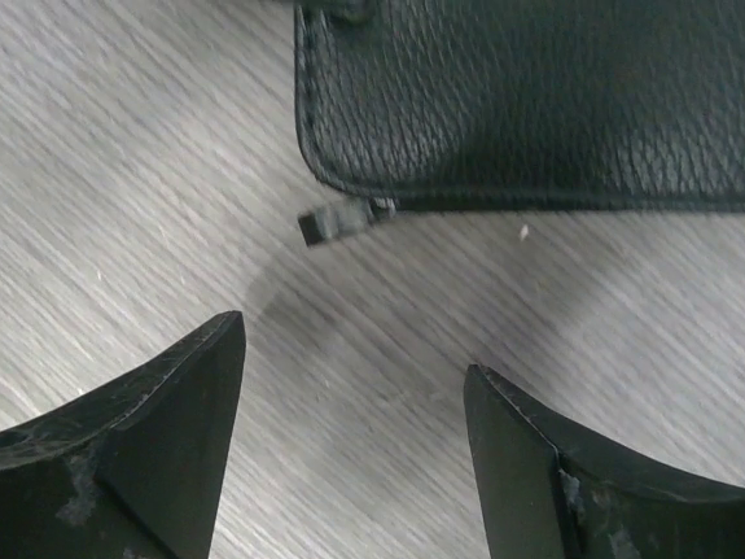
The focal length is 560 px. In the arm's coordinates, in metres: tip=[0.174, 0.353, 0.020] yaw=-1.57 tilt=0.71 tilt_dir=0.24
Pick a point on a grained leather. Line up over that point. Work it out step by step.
Grained leather: pixel (600, 103)
Where the gripper would land: (353, 367)
Error right in the picture ≈ 0.057 m
Error up in the picture ≈ 0.067 m
Picture right, in the arm's axes = (cos(yaw), sin(yaw)) = (cos(-1.57), sin(-1.57)) = (0.001, -1.000)
Picture up, in the arm's axes = (-sin(yaw), cos(yaw)) = (1.000, 0.001)
Move = error right × picture right + error up × picture up = 0.057 × (0.001, -1.000) + 0.067 × (1.000, 0.001) = (0.067, -0.057) m
Target = tip + move = (0.174, 0.353) + (0.067, -0.057) = (0.241, 0.296) m
Length of the move = √(0.067² + (-0.057)²) = 0.088 m
Lined up before the move (within 0.02 m)? 0.088 ≥ 0.02, so no
